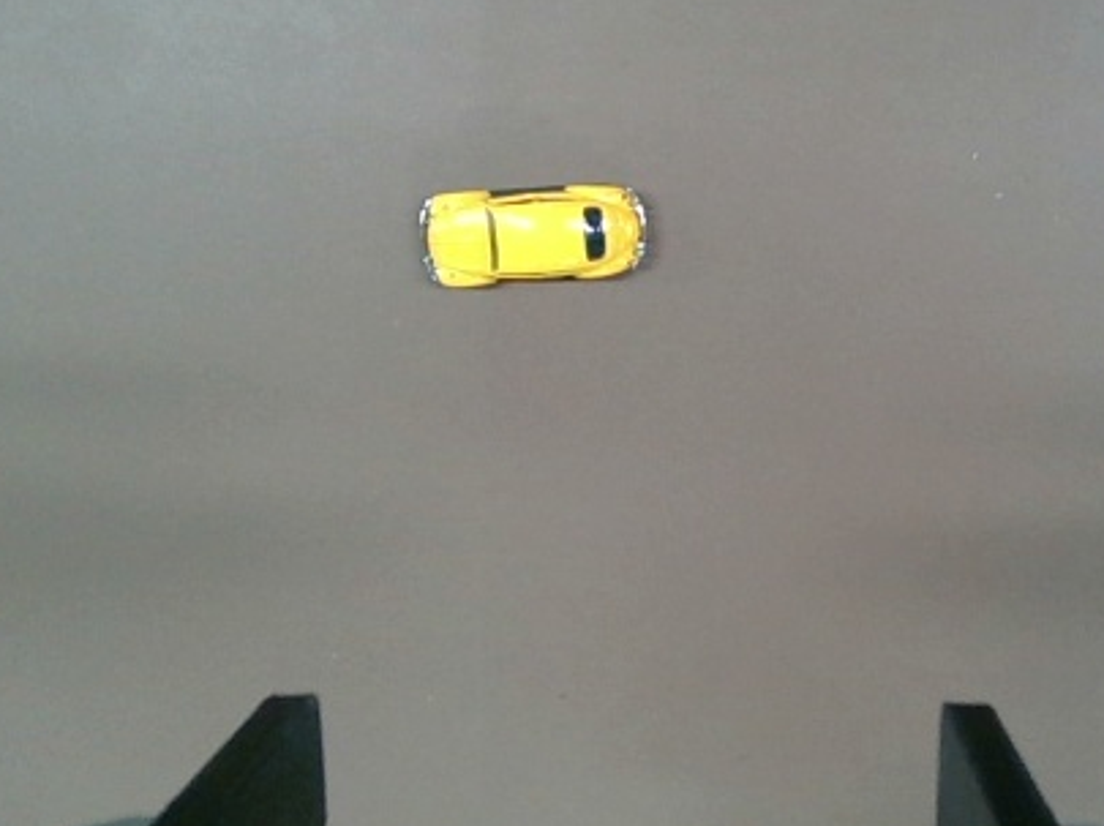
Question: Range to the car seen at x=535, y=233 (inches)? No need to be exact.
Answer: 20 in

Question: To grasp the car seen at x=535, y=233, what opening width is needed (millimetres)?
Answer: 42 mm

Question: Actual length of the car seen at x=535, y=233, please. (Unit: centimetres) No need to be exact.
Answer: 11 cm

